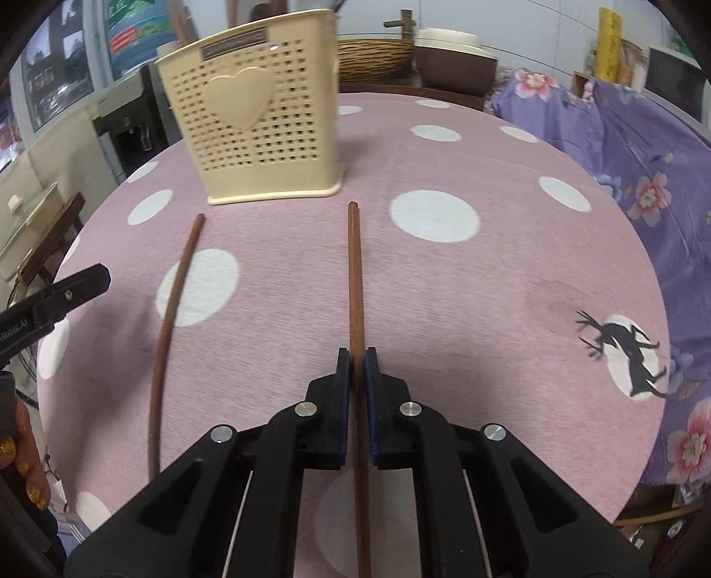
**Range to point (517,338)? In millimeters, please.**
133 mm.

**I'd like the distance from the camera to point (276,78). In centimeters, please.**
14.1 cm.

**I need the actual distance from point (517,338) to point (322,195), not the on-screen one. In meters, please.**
0.182 m.

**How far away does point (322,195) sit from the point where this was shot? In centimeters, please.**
22.1 cm.

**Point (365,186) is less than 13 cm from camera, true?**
No.

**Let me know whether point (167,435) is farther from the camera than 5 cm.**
Yes.

